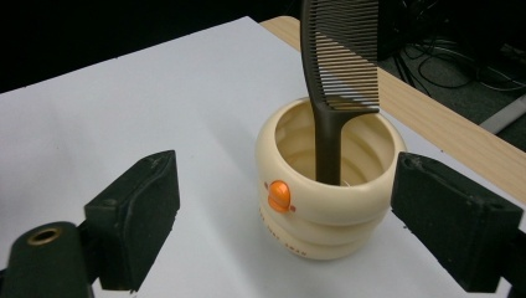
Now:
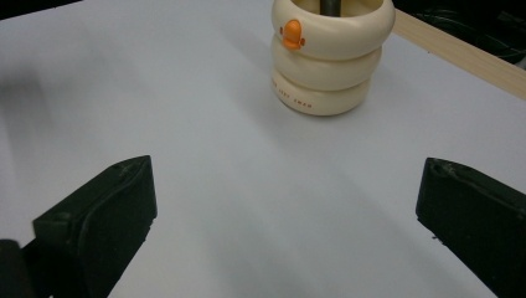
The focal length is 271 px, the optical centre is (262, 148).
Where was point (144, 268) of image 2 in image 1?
out of view
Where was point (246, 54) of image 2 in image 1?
[232, 154]
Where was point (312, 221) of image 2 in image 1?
out of view
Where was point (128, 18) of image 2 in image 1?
[104, 100]
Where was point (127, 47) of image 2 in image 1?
[98, 143]
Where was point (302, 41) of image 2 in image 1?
[292, 208]
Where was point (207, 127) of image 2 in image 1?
[181, 272]
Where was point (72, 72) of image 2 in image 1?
[30, 180]
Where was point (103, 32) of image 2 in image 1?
[74, 121]
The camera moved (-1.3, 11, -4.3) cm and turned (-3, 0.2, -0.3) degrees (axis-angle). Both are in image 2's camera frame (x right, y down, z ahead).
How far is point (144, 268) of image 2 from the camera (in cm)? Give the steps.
In image 1: out of view, so can't triangulate
Depth by eye ≈ 18.8 cm
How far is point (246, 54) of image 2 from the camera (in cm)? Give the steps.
In image 1: (232, 154)
Lens distortion: small
With the camera's turn undone = (232, 154) rotated by (3, -0.2, 0.3) degrees = (231, 140)
Shift in y = 140 − 54 = 86 px
Pixels from centre = 140 − 148 = -8 px
Depth = (focal length × move down − pixels from centre × move ahead) ÷ shift = (271 × 11 − (-8) × (-4.3)) ÷ 86 = (2981 − 34.4) ÷ 86 = 2946.6 ÷ 86 = 34.3 cm
